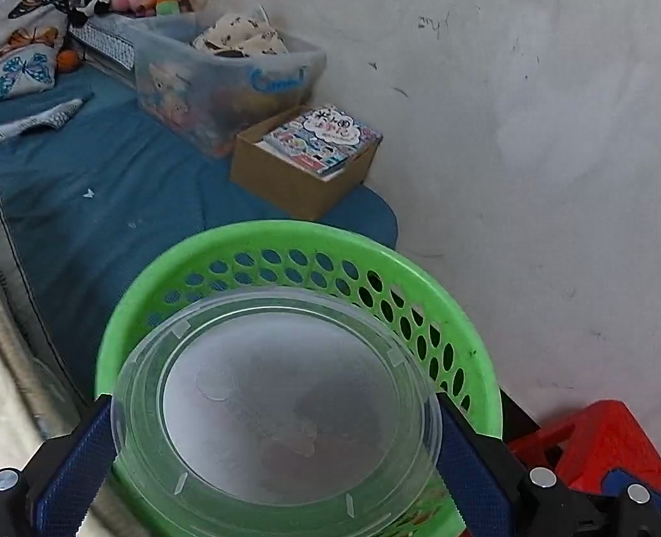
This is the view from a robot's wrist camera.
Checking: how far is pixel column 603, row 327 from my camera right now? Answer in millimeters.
about 691 millimeters
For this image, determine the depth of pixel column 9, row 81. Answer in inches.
about 32.1 inches
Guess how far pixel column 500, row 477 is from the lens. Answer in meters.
about 0.074 meters
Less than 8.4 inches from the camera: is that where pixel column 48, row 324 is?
no
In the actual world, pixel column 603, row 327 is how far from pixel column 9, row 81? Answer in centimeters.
about 172.4 centimeters
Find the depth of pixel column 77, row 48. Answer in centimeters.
about 104.5 centimeters
